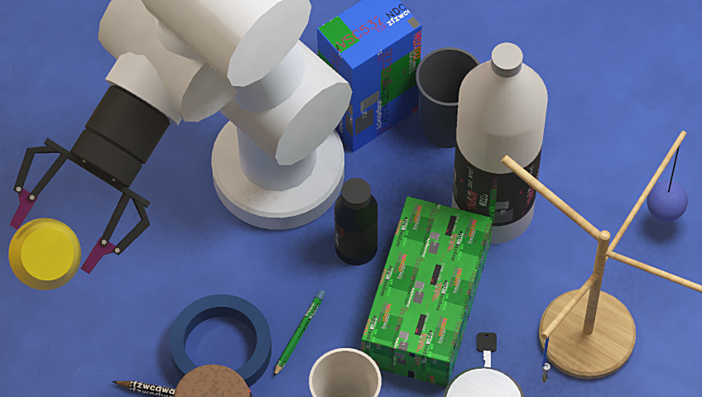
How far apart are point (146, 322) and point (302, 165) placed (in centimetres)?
23.1

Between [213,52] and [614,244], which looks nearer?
[213,52]

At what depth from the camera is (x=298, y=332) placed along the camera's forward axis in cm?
270.7

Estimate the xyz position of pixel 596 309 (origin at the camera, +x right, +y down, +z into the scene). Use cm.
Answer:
(25.0, 11.3, 265.0)

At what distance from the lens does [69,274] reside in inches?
98.33

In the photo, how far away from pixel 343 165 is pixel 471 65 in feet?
0.565

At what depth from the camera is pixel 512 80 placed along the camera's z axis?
252.4cm

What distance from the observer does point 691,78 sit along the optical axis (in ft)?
9.384

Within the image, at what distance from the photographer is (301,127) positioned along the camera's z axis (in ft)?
8.568

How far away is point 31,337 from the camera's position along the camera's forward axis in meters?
2.715

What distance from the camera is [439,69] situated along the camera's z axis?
9.109 feet

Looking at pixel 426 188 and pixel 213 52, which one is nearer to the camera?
pixel 213 52

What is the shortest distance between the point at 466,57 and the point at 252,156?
0.826ft

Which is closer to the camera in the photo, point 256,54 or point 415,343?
point 256,54

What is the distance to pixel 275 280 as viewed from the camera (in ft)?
9.006

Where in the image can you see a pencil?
[147,388]

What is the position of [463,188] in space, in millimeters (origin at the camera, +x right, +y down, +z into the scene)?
(117, -11, 2691)

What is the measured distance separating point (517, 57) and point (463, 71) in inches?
10.49
